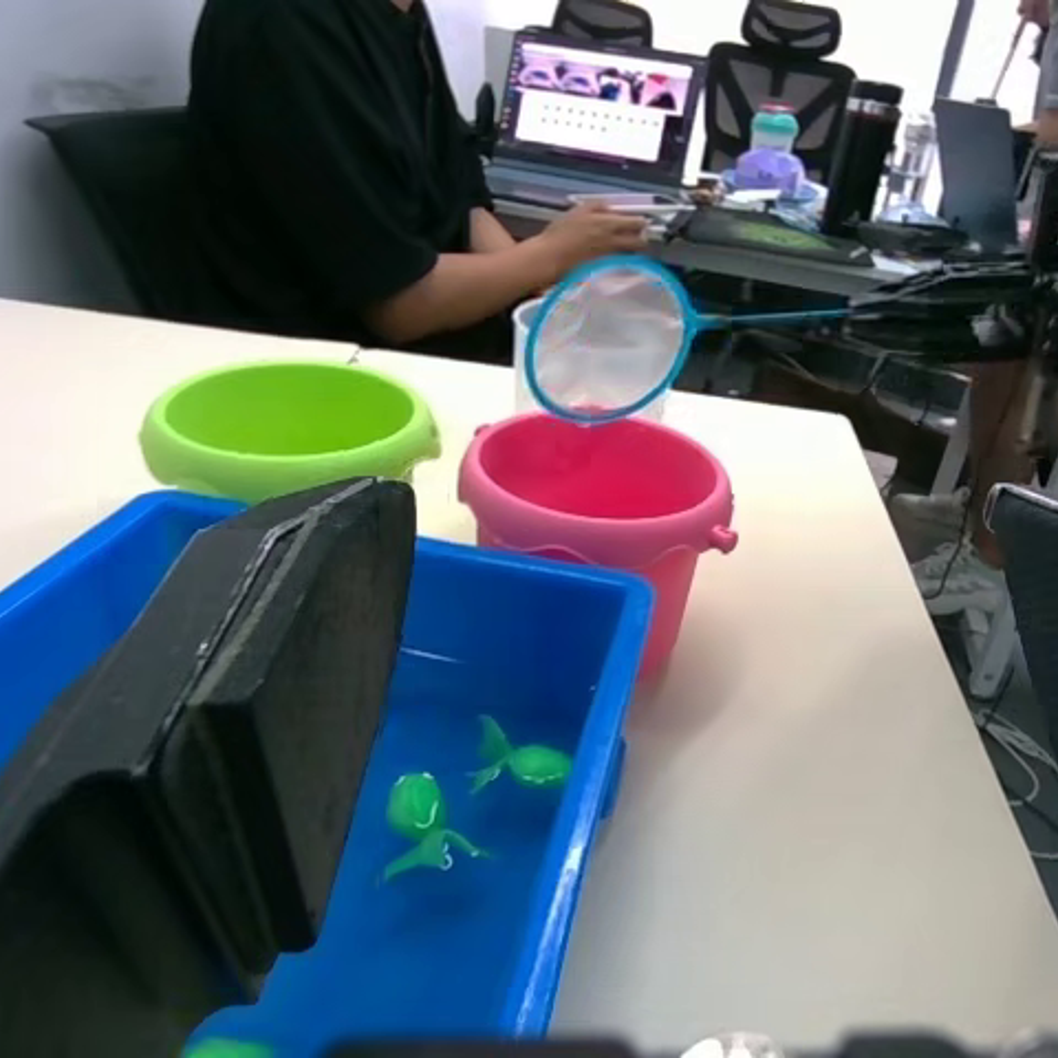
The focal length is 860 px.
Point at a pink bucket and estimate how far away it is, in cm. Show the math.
Position in the image: (624, 494)
Edges: (503, 423), (693, 577)
Size in the image = √((693 - 503)² + (577 - 423)²) = 245 px
Real size ≈ 10.7 cm
Depth = focal length × real size / size in the image = 860 × 10.7 / 245 = 37.6 cm
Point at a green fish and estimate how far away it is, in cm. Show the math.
Position in the image: (413, 805)
Edges: (421, 775), (435, 866)
Size in the image = √((435 - 421)² + (866 - 775)²) = 92 px
Real size ≈ 2.9 cm
Depth = focal length × real size / size in the image = 860 × 2.9 / 92 = 27.1 cm
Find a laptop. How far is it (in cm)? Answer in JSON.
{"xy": [596, 115], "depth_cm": 127.5}
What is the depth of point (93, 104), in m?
0.910
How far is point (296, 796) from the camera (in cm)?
6.5
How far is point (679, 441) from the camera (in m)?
0.377
